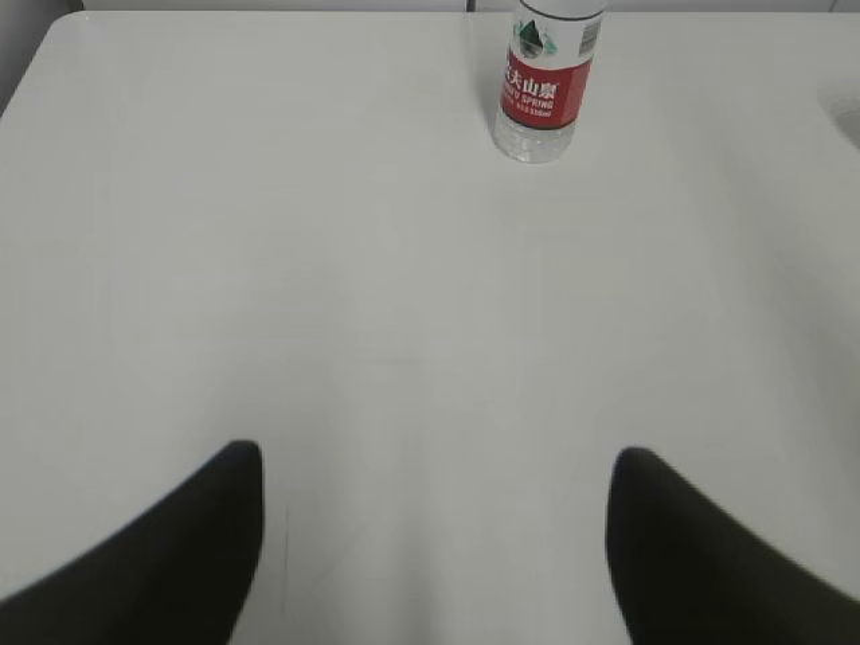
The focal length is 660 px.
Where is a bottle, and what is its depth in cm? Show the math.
Position in the image: (554, 36)
Edges: (506, 66), (585, 86)
Span in pixels = sqrt((585 - 506)**2 + (86 - 66)**2) = 81 px
Physical span ~ 5.2 cm
Distance from the camera = focal length * physical span / span in pixels = 660 * 5.2 / 81 = 42.4 cm
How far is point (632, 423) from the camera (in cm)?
33.4
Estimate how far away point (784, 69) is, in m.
0.549
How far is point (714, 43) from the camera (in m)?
0.571
